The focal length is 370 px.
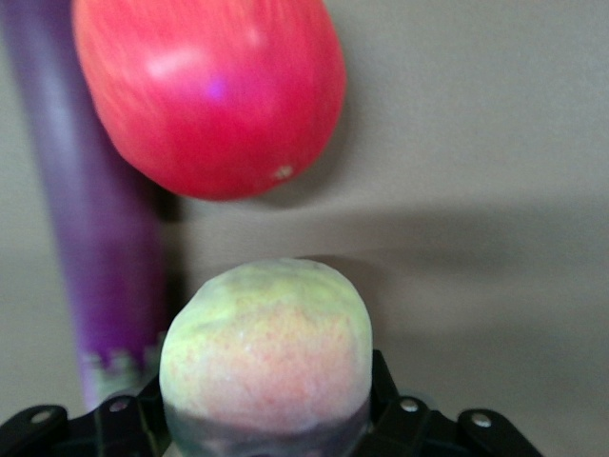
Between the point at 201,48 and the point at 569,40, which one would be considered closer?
the point at 201,48

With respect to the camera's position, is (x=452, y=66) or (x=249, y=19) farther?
(x=452, y=66)

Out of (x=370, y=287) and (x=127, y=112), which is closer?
(x=127, y=112)

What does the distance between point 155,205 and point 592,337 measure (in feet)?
0.620

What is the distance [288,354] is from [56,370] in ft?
0.511

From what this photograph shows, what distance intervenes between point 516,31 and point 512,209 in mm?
67

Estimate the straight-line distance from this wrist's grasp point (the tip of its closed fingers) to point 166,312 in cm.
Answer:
5.8

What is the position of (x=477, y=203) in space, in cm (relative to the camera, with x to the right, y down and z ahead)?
(6.8, -1.1, 14.7)

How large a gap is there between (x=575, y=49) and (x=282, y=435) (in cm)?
16.6

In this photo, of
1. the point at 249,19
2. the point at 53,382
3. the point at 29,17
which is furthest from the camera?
the point at 53,382

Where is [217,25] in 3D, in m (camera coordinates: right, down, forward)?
(-0.022, -0.051, 0.092)

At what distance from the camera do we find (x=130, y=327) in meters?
0.148

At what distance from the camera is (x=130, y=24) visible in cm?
9.3

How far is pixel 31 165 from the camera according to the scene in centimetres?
17.4

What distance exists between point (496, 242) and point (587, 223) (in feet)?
0.113

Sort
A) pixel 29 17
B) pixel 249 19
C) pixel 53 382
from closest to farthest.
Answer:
pixel 249 19, pixel 29 17, pixel 53 382

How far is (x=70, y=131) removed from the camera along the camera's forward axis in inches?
5.36

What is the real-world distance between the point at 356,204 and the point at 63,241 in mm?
119

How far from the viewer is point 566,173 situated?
141mm

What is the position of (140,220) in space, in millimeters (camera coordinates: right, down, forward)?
(-67, -4, 148)

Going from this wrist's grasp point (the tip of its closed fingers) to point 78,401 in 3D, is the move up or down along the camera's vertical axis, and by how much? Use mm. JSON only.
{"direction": "down", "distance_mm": 28}

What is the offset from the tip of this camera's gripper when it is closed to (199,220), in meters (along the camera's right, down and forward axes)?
(-0.037, -0.064, 0.001)

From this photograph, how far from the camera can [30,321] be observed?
18.5 centimetres

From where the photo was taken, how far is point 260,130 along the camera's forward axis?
0.100m

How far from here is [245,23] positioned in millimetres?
92

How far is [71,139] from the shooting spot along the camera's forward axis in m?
0.136

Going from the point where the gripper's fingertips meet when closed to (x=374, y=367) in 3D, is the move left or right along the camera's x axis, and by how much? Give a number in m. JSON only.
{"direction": "right", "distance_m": 0.035}
